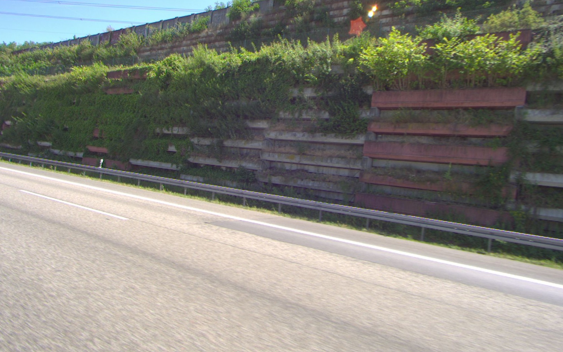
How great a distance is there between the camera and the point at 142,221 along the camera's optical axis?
8595 millimetres

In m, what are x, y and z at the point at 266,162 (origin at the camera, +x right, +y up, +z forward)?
(-0.87, 0.80, 19.59)

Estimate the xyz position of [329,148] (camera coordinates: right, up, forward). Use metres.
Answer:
(2.61, 1.42, 18.37)

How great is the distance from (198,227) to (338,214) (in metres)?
8.60

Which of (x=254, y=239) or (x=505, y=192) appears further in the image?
(x=505, y=192)

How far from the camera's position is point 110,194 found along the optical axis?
14460mm

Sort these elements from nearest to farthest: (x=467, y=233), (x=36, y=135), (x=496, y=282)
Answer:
(x=496, y=282) < (x=467, y=233) < (x=36, y=135)

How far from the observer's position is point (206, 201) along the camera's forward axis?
1624 cm

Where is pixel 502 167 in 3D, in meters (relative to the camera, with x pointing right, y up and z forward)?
(8.83, 0.32, 13.57)

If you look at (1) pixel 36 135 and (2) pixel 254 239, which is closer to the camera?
(2) pixel 254 239

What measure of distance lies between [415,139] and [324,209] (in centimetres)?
596

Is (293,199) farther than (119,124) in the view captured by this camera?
No

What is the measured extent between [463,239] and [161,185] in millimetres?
15297

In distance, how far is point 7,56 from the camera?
2153 inches

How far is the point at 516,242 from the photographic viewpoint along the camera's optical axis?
10.4 metres

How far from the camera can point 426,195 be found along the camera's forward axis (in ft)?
49.1

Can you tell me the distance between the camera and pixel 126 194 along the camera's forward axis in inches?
593

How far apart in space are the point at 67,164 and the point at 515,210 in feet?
103

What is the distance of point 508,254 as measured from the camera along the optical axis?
11843 mm

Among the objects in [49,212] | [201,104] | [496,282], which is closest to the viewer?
[496,282]

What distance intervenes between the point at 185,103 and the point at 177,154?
3.51m

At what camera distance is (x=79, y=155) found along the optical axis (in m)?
28.4

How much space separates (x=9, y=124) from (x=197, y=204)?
35094mm
